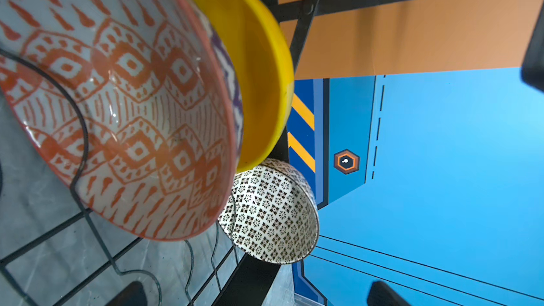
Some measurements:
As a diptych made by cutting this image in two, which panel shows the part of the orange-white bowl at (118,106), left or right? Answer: left
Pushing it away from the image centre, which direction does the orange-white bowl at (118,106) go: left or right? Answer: left
